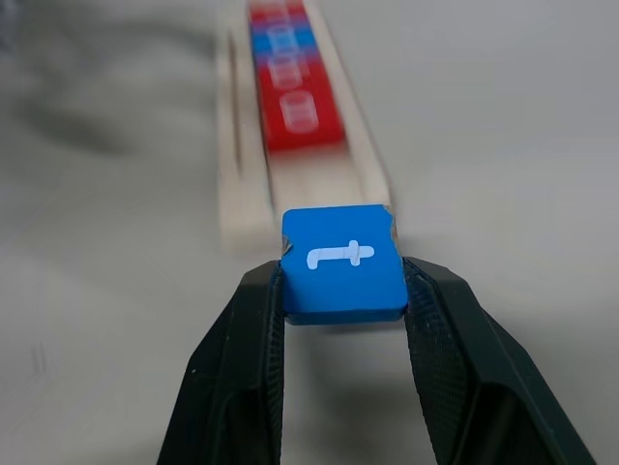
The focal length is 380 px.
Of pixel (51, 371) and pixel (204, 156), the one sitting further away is pixel (204, 156).
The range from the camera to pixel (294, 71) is 17.2 cm.
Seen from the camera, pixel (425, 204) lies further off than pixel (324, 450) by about 4.6 cm.
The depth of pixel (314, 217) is 10.4 cm.
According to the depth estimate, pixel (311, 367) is 10.1 cm from the camera.
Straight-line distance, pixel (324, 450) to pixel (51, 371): 8.1 cm.
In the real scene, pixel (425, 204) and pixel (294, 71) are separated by 8.8 cm, point to point.
